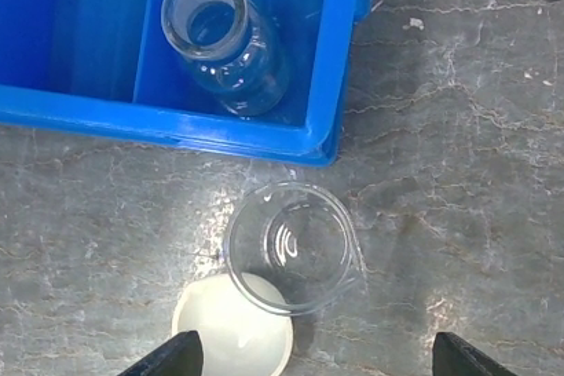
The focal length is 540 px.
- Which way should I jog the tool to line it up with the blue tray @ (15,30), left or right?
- left
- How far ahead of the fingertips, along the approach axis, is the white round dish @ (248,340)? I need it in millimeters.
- 76 mm
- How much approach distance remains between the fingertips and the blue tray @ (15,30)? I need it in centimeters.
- 18.8 cm
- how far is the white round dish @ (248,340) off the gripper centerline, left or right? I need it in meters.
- 0.037 m to the left
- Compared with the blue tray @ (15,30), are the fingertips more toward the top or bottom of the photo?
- bottom
